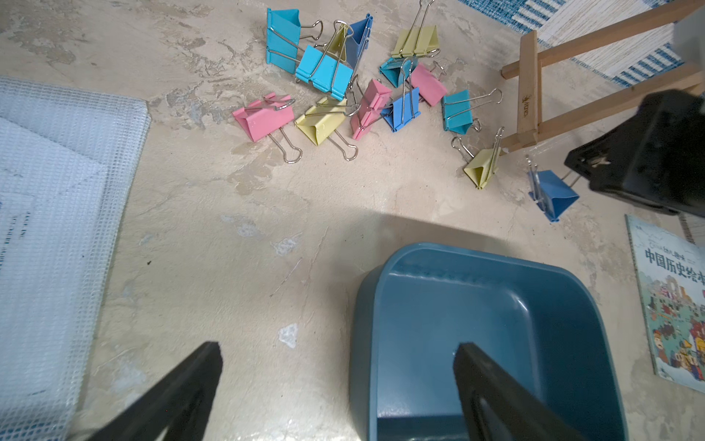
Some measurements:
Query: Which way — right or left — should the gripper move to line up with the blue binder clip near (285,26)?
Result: left
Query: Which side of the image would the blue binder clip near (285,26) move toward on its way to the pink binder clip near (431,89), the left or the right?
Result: right
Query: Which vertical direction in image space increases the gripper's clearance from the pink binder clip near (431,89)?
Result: down
